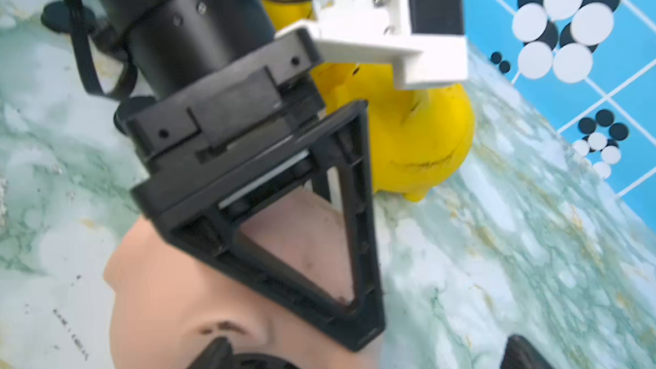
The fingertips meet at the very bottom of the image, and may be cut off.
how far left-right is the pale pink piggy bank seen at (182, 305) relative to the hand
A rough figure will do. Don't use digits.
six centimetres left
